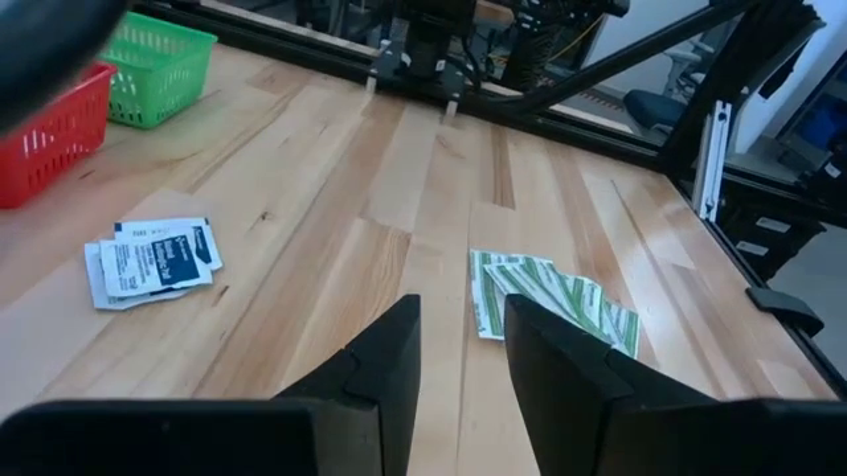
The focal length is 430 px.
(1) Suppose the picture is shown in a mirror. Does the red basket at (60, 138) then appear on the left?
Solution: No.
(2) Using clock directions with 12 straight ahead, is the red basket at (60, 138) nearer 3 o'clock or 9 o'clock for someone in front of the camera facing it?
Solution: 3 o'clock.
